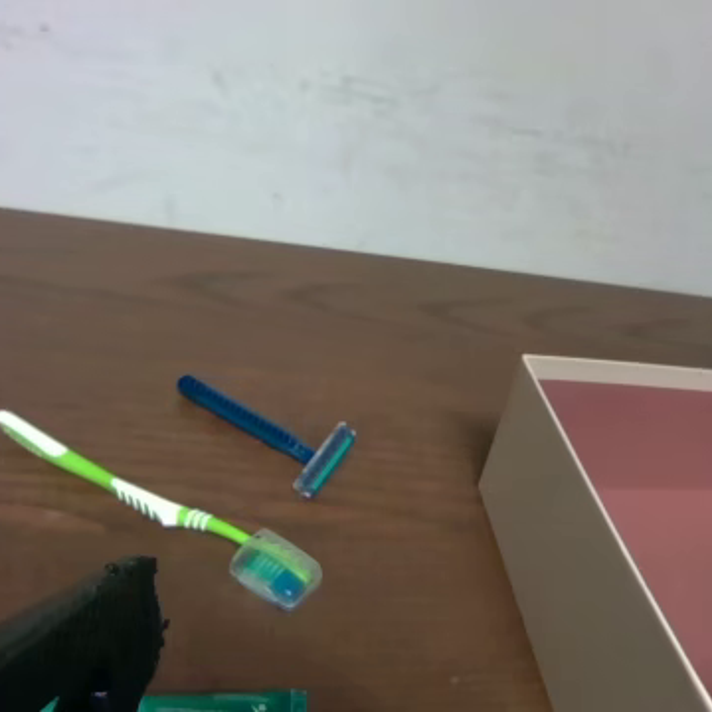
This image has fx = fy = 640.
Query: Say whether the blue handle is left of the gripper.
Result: yes
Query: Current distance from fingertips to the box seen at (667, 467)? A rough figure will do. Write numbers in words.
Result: thirty-four centimetres
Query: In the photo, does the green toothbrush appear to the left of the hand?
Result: yes
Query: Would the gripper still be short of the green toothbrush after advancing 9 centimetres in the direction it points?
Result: yes
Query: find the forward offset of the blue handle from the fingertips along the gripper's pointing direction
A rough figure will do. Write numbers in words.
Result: twenty-six centimetres
